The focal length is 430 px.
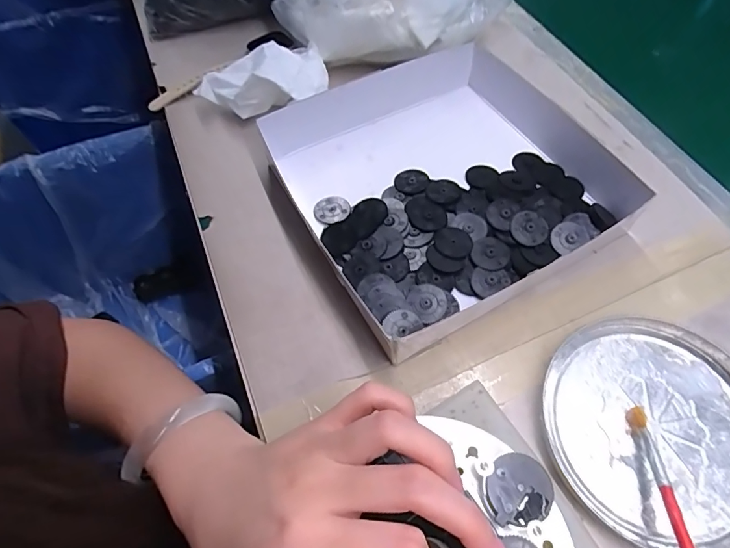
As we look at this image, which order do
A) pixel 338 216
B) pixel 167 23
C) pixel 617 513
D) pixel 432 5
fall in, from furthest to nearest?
pixel 167 23
pixel 432 5
pixel 338 216
pixel 617 513

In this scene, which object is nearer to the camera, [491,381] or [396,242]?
[491,381]

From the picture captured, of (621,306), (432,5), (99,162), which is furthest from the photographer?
(99,162)

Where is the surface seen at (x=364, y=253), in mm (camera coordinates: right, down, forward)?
(1, -14, 298)

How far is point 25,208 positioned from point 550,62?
71.7 centimetres

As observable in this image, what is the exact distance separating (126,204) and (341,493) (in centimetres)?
69.1

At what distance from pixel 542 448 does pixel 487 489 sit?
6.9 cm

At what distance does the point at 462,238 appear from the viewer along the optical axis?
0.297m

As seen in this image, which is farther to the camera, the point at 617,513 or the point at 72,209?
the point at 72,209

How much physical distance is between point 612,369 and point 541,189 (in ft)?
0.466

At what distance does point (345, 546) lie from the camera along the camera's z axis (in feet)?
0.453

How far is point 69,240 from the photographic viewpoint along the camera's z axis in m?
0.694

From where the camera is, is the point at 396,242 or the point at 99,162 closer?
the point at 396,242

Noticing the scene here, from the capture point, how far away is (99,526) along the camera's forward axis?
0.305 meters

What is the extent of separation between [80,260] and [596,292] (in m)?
0.756

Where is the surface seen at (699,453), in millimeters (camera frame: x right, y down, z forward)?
(188, 101, 225)

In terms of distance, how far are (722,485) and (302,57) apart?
0.415 m

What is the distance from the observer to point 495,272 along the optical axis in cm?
28.5

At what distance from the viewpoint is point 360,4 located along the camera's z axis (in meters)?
0.360

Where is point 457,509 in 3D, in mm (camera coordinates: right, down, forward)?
(32, 81, 143)

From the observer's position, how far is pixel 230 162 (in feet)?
1.216

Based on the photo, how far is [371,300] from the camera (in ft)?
0.894

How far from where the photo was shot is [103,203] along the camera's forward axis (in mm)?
695
